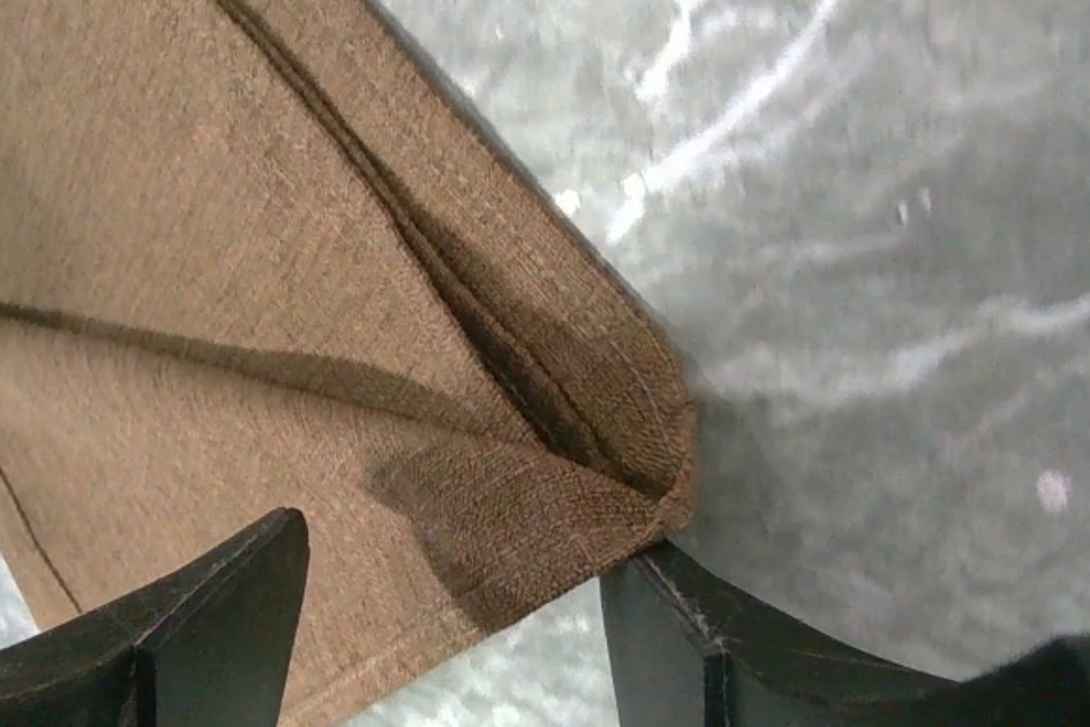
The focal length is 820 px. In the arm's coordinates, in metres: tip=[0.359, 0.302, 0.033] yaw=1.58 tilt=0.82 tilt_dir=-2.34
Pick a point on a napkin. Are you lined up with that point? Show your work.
Napkin: pixel (237, 316)
Where the gripper would land if it went straight down: (489, 506)
Offset right in the image ≈ -0.079 m
Offset up in the image ≈ 0.028 m
Image right, in the arm's axes = (cos(yaw), sin(yaw)) = (cos(1.58), sin(1.58)) = (-0.009, 1.000)
Image up, in the arm's axes = (-sin(yaw), cos(yaw)) = (-1.000, -0.009)
Move = offset right × image right + offset up × image up = -0.079 × (-0.009, 1.000) + 0.028 × (-1.000, -0.009) = (-0.027, -0.079) m
Target = tip + move = (0.359, 0.302) + (-0.027, -0.079) = (0.332, 0.223) m
Distance to move = √((-0.027)² + (-0.079)²) = 0.083 m
Lined up (within 0.02 m)? 0.083 ≥ 0.02, so no
